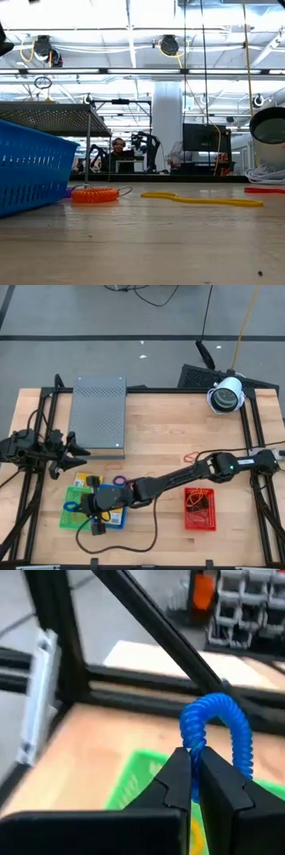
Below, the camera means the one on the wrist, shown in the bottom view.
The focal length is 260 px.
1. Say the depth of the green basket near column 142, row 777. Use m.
0.245 meters from the camera.
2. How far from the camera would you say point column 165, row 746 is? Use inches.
I'd say 12.3 inches.
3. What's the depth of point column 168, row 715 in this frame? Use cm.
34.6 centimeters.
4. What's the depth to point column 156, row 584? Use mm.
3225 millimeters or so.
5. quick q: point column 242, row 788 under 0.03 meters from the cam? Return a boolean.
false
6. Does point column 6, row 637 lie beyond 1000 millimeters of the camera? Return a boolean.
true
